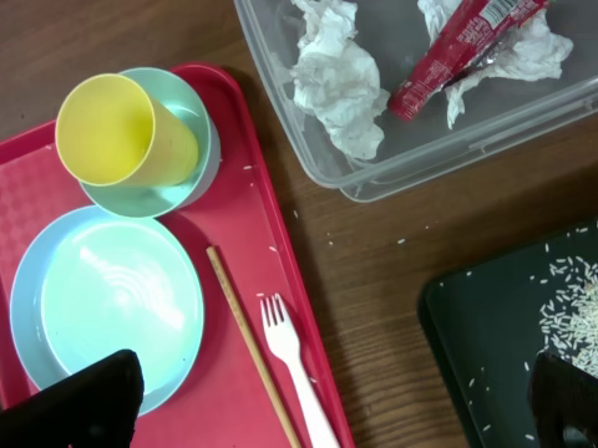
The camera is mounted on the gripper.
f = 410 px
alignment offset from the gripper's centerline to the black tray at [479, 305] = right 110 mm, then down 117 mm
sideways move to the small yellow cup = left 163 mm
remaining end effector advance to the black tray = 187 mm
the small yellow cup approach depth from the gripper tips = 237 mm
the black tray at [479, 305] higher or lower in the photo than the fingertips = higher
